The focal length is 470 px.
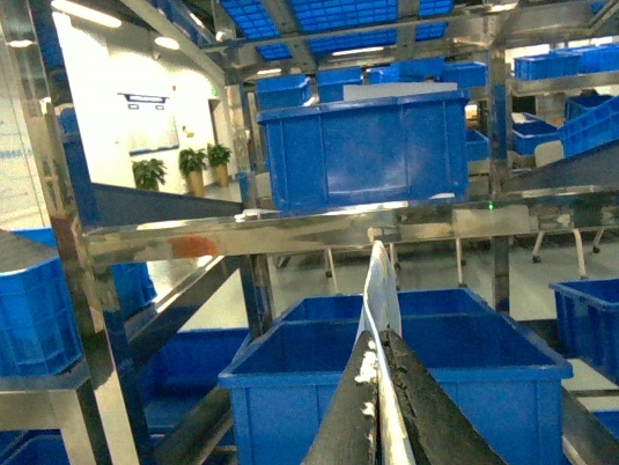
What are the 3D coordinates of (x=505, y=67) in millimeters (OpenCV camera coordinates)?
(455, -385, 1062)

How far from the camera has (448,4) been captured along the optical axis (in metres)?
0.909

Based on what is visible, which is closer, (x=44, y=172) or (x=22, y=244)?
(x=44, y=172)

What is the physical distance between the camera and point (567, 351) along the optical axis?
113.2 cm

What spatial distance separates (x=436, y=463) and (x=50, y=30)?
596 mm

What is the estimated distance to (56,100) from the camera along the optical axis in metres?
0.516

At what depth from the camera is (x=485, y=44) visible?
3.461 feet

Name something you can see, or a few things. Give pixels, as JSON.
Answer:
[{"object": "conveyor", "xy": [301, 226]}]

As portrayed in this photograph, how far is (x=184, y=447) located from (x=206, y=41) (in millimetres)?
766

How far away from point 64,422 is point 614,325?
3.190ft

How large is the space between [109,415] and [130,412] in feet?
0.086

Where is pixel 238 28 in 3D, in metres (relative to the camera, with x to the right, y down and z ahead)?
(-0.146, -0.428, 0.986)

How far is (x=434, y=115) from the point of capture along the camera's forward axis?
737 millimetres

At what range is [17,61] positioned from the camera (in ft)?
1.658

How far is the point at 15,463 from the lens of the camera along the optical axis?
1064mm

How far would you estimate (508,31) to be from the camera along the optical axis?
39.08 inches

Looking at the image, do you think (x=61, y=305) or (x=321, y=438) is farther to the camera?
(x=61, y=305)

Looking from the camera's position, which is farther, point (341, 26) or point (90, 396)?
point (341, 26)
